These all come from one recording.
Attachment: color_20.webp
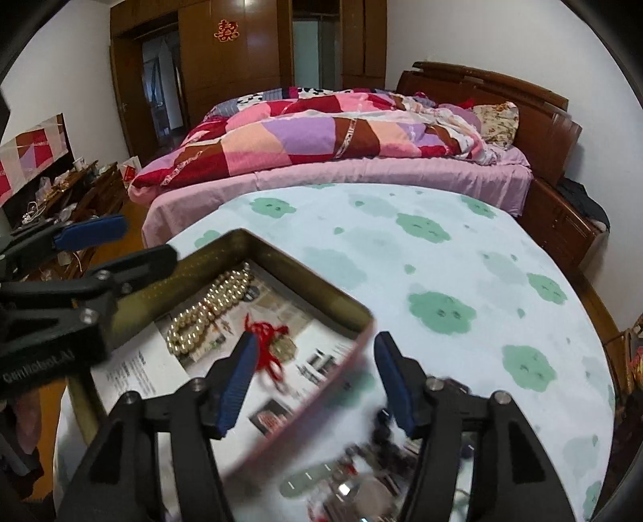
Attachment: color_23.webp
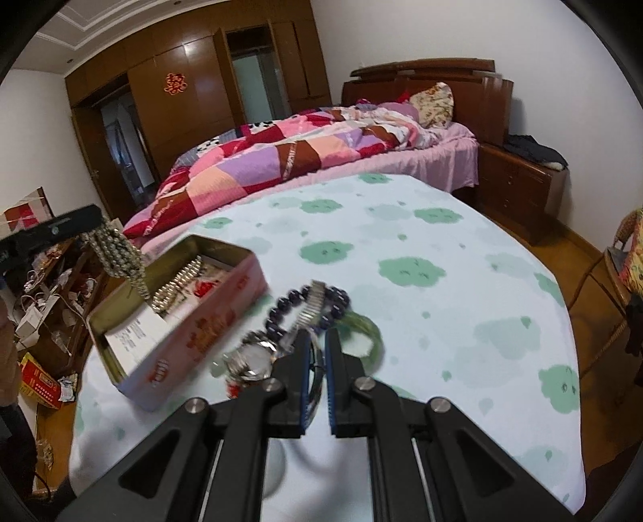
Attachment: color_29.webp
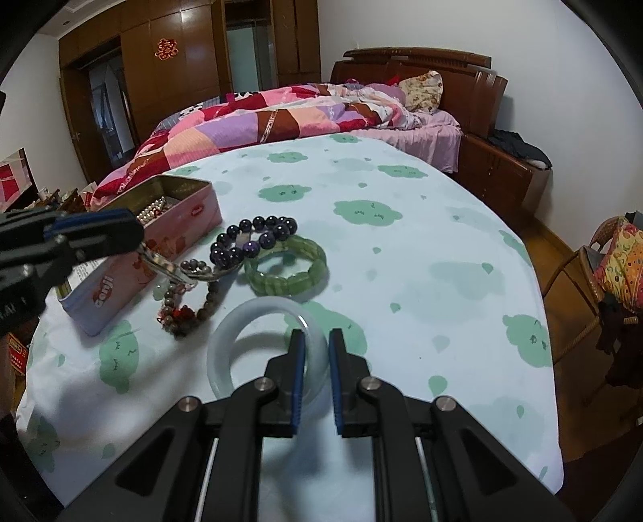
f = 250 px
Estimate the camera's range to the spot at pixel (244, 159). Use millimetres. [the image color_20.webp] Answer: 711
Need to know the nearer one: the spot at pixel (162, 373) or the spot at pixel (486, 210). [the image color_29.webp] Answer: spot at pixel (162, 373)
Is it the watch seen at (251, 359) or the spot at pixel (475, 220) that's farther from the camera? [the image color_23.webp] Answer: spot at pixel (475, 220)
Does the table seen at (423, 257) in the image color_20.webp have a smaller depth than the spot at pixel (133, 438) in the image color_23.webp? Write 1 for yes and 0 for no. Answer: 0
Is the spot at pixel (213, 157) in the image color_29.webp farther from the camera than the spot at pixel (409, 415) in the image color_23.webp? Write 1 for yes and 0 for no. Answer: 1
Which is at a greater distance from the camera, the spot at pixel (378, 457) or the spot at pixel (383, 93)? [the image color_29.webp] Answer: spot at pixel (383, 93)
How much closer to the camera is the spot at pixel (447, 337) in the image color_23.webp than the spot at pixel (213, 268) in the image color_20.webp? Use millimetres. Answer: 33
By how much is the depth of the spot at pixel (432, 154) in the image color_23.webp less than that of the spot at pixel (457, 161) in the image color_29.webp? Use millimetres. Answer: 173
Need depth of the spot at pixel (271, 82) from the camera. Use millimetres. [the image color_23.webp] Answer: 2791
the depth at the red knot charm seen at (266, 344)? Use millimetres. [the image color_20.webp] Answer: 172
